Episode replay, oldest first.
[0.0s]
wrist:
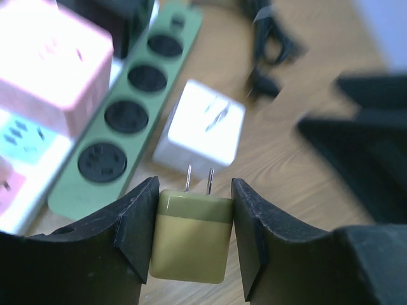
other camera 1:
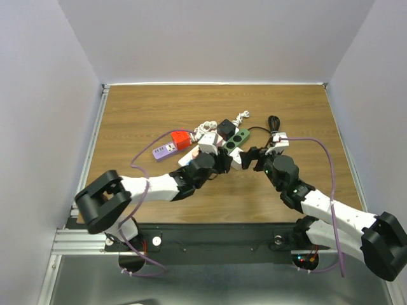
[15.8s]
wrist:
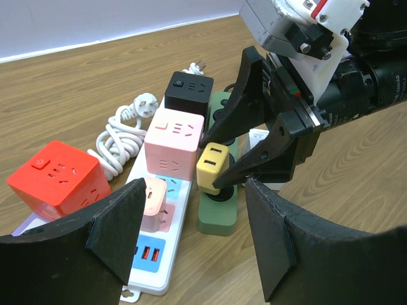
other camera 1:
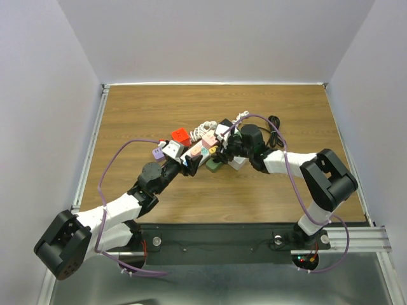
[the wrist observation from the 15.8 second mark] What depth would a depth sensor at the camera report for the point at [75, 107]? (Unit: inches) 16.2 inches
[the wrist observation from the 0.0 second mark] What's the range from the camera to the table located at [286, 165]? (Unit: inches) 12.3 inches
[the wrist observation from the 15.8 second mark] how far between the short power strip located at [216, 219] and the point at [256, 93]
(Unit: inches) 5.7 inches
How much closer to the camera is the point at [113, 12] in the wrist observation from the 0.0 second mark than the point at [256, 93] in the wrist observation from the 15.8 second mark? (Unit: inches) 2.3 inches
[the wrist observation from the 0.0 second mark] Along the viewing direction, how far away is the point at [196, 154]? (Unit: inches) 8.0 inches
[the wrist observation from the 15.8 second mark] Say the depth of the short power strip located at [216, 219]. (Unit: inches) 11.2 inches
